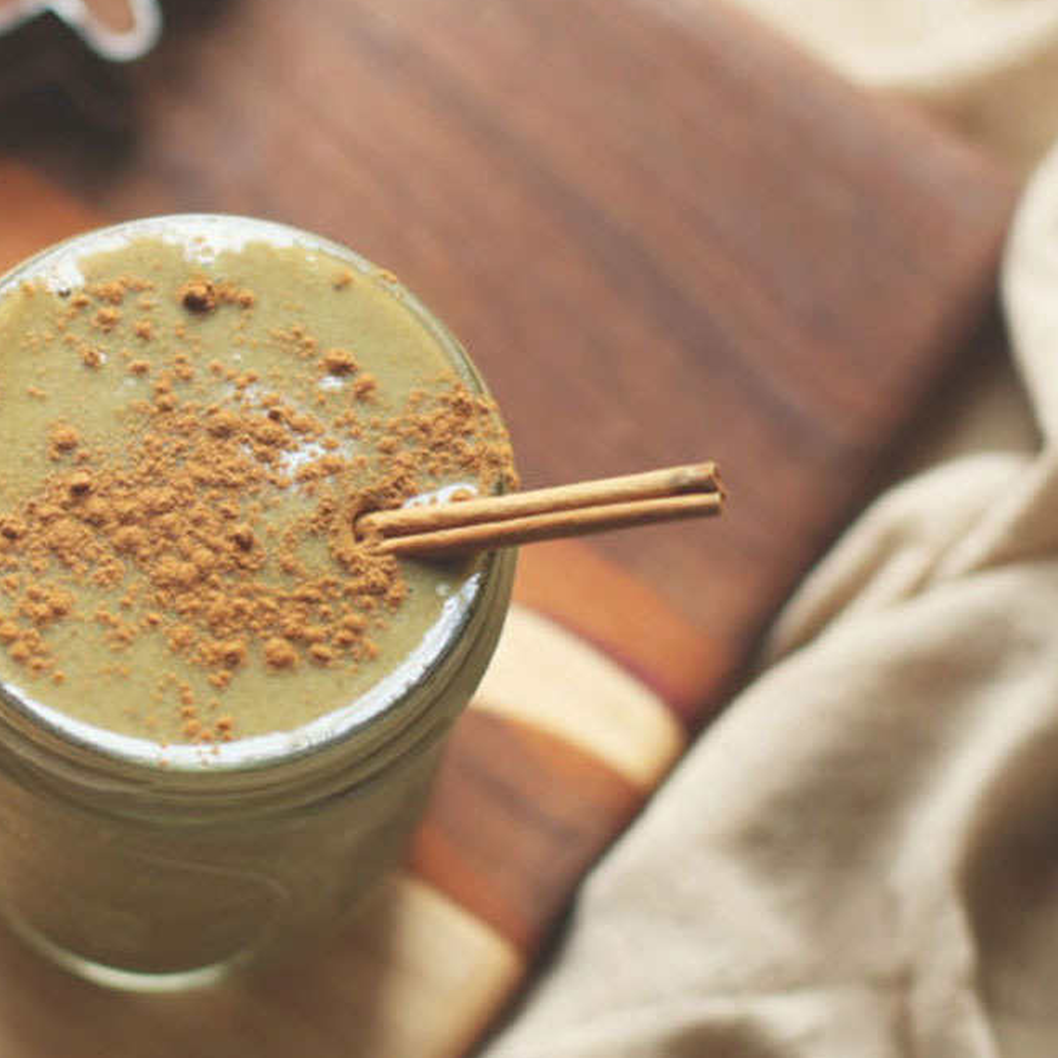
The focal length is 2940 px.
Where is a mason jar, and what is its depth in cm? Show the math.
Position in the image: (143, 800)
Opposite edges: (137, 221), (195, 982)
Apparent size = sqrt((195 - 137)^2 + (982 - 221)^2) = 763 px
True size: about 10.9 cm
Distance from the camera = focal length * true size / apparent size = 2940 * 10.9 / 763 = 42.0 cm
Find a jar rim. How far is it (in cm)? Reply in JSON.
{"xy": [134, 751], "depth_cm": 40.2}
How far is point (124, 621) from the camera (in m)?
0.412
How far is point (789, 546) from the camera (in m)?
0.508
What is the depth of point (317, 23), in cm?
54.1
